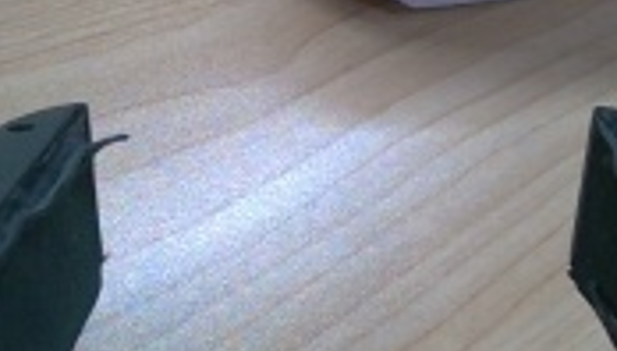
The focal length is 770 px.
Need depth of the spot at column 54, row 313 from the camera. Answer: About 0.084 meters from the camera.
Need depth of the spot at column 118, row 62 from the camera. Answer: About 0.145 meters from the camera.
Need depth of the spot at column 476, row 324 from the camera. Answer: About 0.146 meters from the camera.
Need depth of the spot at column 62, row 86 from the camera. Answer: About 0.139 meters from the camera.
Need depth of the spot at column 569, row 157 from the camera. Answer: About 0.177 meters from the camera.
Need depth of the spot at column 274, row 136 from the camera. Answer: About 0.150 meters from the camera.
